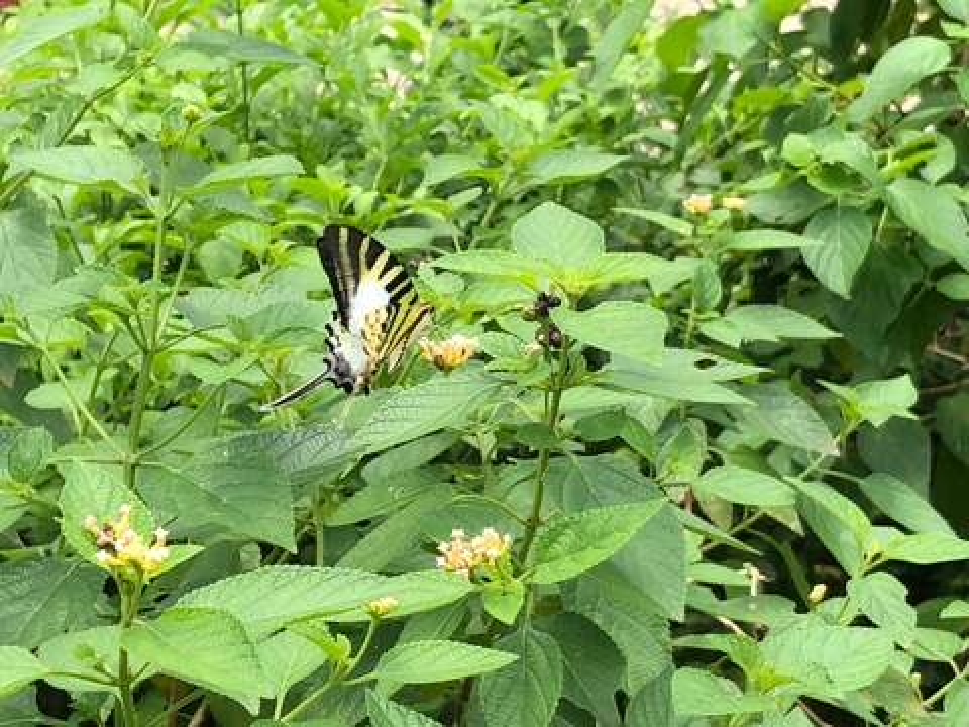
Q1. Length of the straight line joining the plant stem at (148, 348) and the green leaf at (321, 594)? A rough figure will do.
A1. approx. 16 centimeters

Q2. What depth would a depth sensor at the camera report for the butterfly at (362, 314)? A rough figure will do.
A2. approx. 74 centimeters

